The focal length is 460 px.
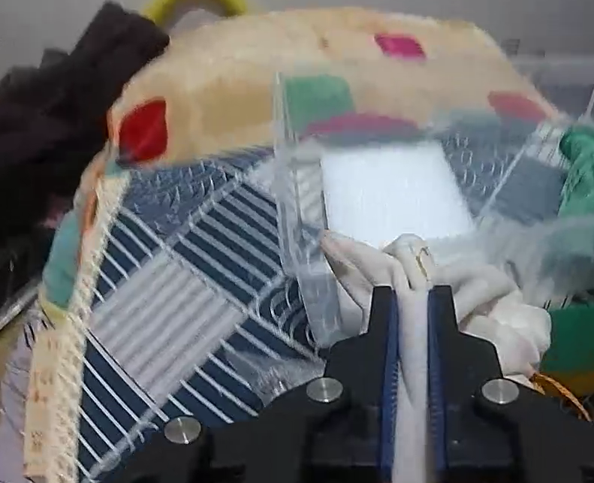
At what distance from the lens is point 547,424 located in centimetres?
6.7

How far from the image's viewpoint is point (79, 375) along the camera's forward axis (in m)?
0.228

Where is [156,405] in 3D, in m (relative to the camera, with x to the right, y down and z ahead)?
(-0.074, 0.082, 0.216)

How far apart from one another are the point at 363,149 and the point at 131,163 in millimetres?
382

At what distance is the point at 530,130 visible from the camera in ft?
1.089

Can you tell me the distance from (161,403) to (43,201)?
1.770 feet

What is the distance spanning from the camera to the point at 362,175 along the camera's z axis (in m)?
0.271

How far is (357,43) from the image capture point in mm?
755

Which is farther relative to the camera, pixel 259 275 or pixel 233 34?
pixel 233 34

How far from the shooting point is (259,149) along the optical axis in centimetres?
34.5

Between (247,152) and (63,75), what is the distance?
59.8cm

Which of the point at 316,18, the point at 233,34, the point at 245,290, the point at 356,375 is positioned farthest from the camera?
the point at 316,18

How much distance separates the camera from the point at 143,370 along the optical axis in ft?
0.752

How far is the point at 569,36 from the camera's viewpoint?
1681 mm

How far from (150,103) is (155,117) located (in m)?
0.030

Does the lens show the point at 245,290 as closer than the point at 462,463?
No

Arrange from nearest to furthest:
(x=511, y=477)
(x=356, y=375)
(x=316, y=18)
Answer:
(x=511, y=477) → (x=356, y=375) → (x=316, y=18)

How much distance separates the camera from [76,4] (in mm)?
1295

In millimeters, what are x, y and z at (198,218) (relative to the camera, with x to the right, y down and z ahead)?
(-65, -14, 298)

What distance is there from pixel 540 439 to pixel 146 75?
706 mm

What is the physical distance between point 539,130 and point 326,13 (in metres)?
0.638

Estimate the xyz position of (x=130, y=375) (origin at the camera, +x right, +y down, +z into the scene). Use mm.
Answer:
(-91, 71, 227)

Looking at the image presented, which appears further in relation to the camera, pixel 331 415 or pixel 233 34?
pixel 233 34
